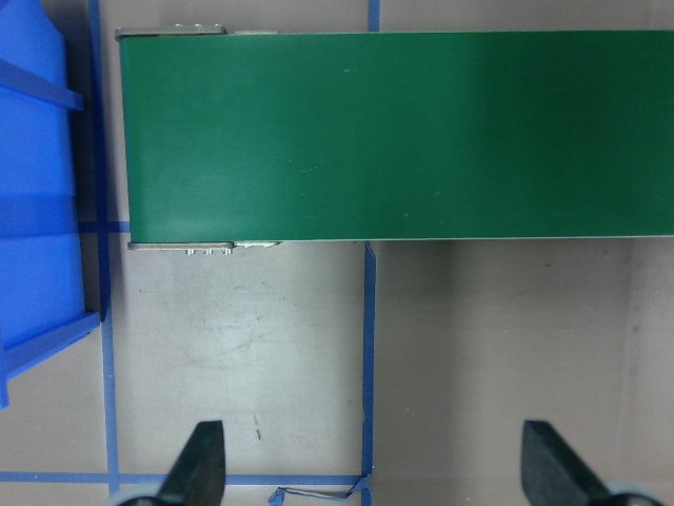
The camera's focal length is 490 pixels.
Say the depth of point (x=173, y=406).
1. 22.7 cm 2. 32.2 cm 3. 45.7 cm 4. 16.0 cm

3. 45.7 cm

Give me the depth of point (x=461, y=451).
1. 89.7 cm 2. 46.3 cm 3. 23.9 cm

2. 46.3 cm

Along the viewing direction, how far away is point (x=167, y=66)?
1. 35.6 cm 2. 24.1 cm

1. 35.6 cm

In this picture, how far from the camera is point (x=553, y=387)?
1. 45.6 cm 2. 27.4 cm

1. 45.6 cm

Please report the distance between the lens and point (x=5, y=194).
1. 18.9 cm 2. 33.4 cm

2. 33.4 cm

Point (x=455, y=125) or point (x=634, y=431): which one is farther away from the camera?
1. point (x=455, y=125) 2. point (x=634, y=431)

2. point (x=634, y=431)

